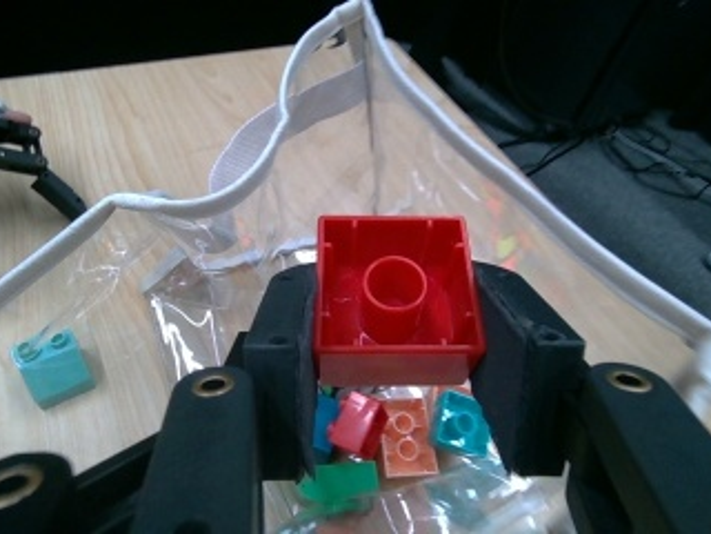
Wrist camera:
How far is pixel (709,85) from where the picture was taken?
Approximately 65.9 inches.
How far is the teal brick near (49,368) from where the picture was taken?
Approximately 11.1 inches.
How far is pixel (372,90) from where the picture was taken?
Approximately 11.3 inches.
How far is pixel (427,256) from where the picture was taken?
Approximately 4.6 inches.
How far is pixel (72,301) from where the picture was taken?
Approximately 13.2 inches.
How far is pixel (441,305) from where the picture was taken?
Approximately 4.3 inches.
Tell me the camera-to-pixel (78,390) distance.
11.6 inches.
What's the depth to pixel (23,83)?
Roughly 18.2 inches.
